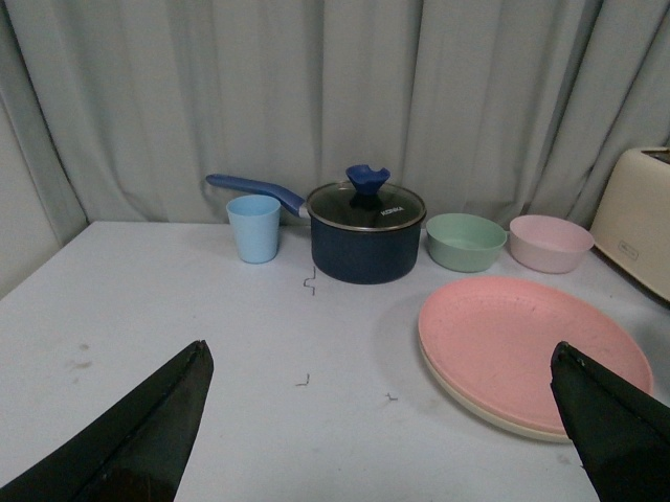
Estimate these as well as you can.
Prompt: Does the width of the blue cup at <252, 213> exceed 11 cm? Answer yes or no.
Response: no

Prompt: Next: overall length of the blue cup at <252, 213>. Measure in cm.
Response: 10.4

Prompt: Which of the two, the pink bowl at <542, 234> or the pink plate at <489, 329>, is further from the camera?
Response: pink bowl

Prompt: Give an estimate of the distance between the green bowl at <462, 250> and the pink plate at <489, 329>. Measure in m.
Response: 0.137

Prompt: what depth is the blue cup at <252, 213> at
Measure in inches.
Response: 24.9

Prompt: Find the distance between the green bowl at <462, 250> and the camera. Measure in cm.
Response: 58.7

